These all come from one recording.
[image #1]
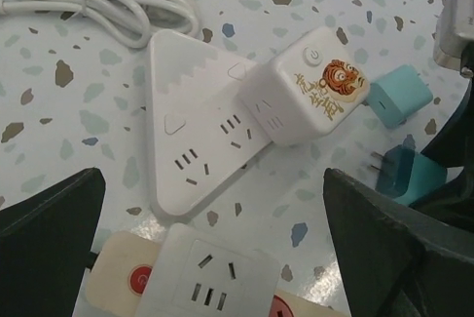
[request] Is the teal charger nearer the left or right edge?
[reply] right
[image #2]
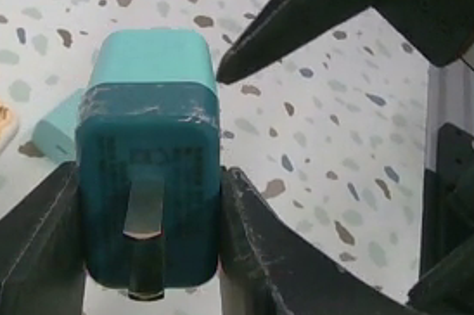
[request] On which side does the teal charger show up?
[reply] left
